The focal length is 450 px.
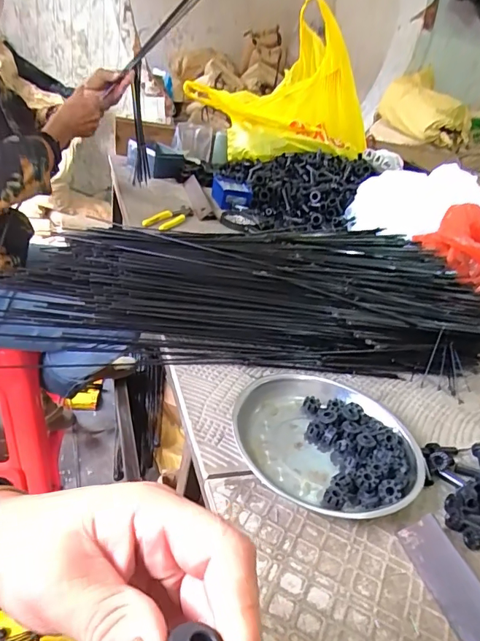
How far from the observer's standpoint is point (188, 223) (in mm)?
988

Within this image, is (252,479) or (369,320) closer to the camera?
(252,479)

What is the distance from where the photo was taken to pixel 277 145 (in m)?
1.31

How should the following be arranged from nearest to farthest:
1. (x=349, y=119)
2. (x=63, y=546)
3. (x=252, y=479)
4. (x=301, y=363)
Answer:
(x=63, y=546), (x=252, y=479), (x=301, y=363), (x=349, y=119)

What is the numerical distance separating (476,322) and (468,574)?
0.40 m

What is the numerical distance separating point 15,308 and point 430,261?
771mm

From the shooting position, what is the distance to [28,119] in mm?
1108

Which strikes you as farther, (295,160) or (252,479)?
(295,160)

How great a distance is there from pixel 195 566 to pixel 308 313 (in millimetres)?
483

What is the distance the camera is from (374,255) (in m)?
0.72

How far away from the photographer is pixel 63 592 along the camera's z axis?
140mm

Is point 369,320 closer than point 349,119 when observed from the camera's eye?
Yes

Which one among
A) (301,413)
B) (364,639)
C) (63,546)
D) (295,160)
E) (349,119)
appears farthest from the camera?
(349,119)

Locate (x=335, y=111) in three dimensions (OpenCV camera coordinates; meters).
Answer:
(0.280, -0.605, 1.384)

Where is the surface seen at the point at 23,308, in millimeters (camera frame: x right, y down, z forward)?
(-433, -22, 905)

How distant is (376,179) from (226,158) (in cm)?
47.0

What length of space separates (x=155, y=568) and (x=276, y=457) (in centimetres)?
27.9

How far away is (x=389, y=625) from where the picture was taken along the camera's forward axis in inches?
12.18

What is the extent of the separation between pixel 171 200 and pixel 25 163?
39.0cm

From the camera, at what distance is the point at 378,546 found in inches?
14.51

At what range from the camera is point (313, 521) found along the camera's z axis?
0.38 meters

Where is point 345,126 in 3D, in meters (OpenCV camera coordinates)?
(0.316, -0.577, 1.421)

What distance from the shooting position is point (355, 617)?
309mm
